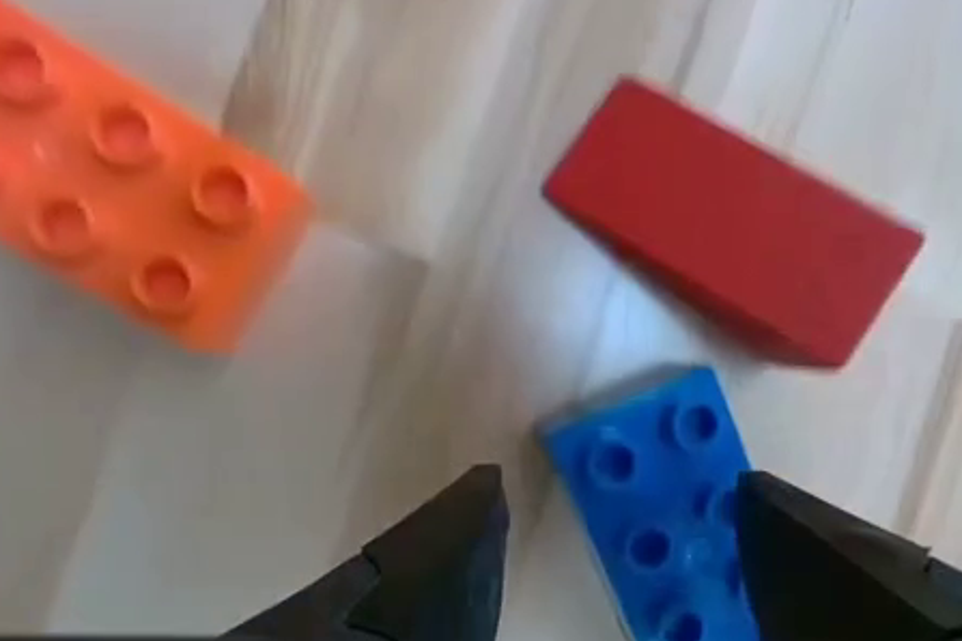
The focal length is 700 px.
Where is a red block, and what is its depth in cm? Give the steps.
Location: (760, 244)
Edge pixels: (573, 147), (877, 313)
Size in the image = √((877 - 573)² + (313 - 147)²) = 346 px
True size ≈ 6.6 cm
Distance = focal length · true size / size in the image = 700 · 6.6 / 346 = 13.4 cm
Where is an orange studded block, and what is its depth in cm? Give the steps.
Location: (16, 130)
Edge pixels: (8, 246), (108, 68)
Size in the image = √((108 - 8)² + (246 - 68)²) = 204 px
True size ≈ 3.1 cm
Distance = focal length · true size / size in the image = 700 · 3.1 / 204 = 10.6 cm
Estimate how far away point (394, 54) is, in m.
0.13
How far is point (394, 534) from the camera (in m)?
0.08
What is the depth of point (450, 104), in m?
0.14
